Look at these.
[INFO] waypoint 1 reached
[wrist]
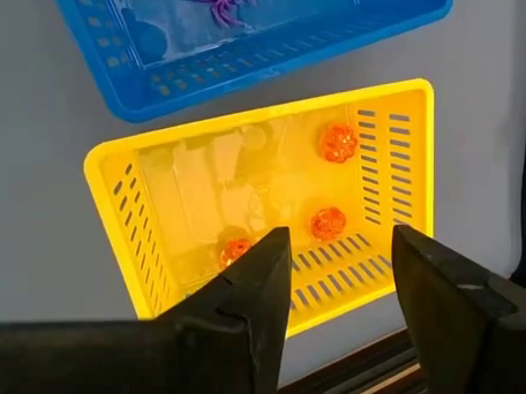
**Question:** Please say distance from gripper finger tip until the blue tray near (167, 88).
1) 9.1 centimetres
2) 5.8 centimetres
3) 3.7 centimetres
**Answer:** 1)

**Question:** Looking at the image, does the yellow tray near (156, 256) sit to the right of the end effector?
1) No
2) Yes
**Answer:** 1)

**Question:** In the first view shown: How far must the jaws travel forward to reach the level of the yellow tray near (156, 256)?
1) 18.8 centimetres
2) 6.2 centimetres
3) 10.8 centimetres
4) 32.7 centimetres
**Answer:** 2)

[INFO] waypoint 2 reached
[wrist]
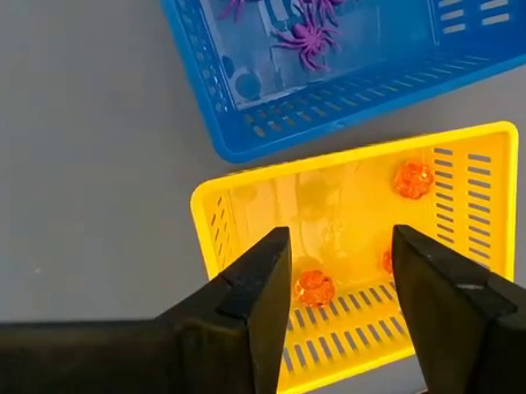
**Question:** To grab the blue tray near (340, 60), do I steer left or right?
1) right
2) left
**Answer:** 1)

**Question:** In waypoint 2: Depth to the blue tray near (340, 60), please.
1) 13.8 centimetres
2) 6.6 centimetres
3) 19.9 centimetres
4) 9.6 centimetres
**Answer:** 3)

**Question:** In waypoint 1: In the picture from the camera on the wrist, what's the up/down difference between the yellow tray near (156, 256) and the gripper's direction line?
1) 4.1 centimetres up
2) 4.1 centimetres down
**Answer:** 2)

